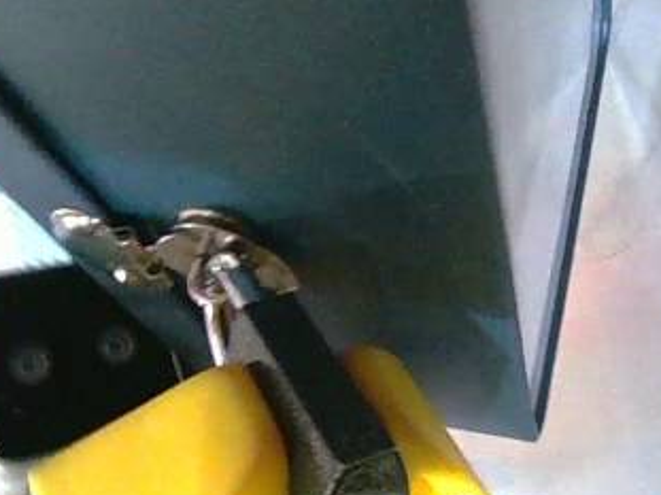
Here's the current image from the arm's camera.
Input: Check if the padlock @ (321, 423) is closer to camera than the thin shackle @ (219, 283).
Output: Yes.
Input: Taking the painted tin @ (349, 35) as the closer one, how much farther is the point at (39, 391), in inches?
Output: About 3.4 inches.
Input: Give me the depth of the point at (436, 236). Give it in inches.
Output: About 4.4 inches.
Input: Under 7 inches from the camera, the point at (158, 300)?
Output: Yes.
Input: How far is the padlock @ (321, 423) away from the thin shackle @ (219, 283), in inches?
Output: About 1.3 inches.
Input: Please verify whether the lens is less than 1.8 inches from the point at (304, 479).
Output: No.
Input: Depth estimate for the point at (56, 124), please. Give it in inches.
Output: About 4.3 inches.
